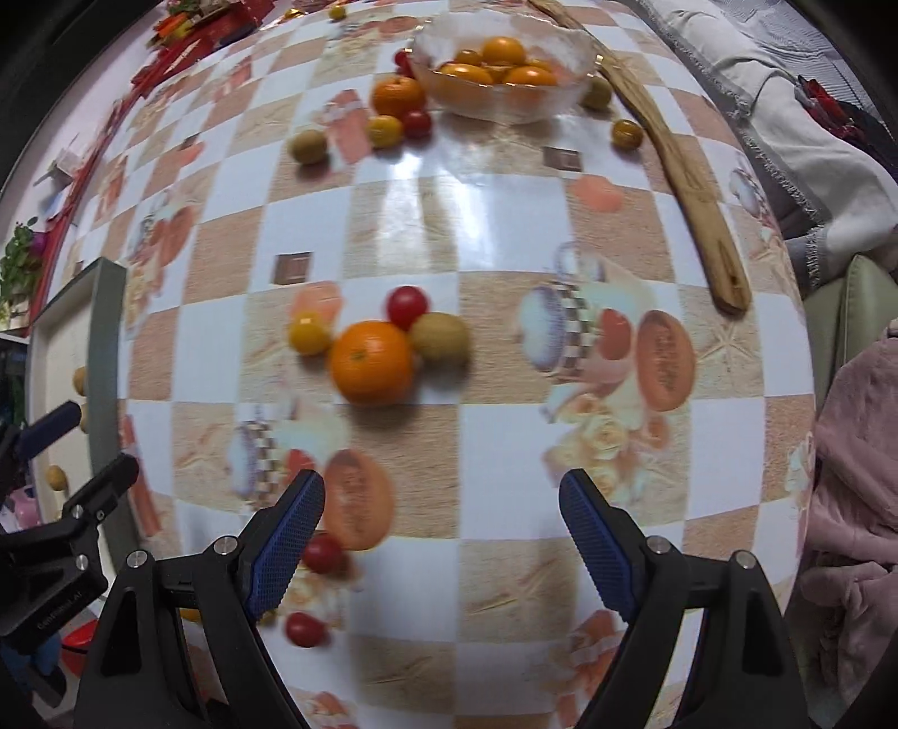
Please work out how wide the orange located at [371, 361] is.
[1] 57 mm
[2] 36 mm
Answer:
2
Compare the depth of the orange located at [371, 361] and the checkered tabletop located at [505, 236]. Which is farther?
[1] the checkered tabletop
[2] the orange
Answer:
1
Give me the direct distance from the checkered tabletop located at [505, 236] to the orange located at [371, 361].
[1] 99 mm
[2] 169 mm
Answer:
1
